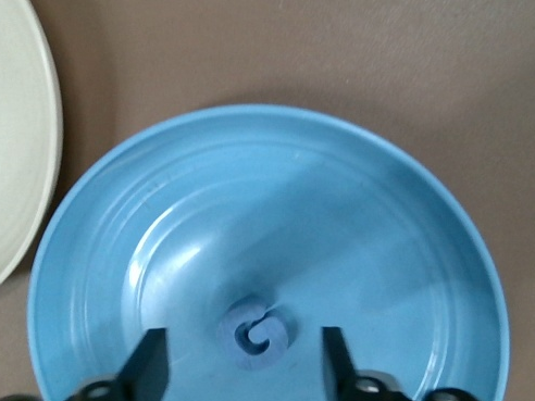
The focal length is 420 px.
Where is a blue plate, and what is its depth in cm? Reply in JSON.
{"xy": [399, 214], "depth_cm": 17.2}
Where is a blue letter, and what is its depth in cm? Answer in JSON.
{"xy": [258, 333], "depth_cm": 18.3}
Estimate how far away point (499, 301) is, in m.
0.16
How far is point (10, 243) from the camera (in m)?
0.19
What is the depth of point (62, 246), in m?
0.18
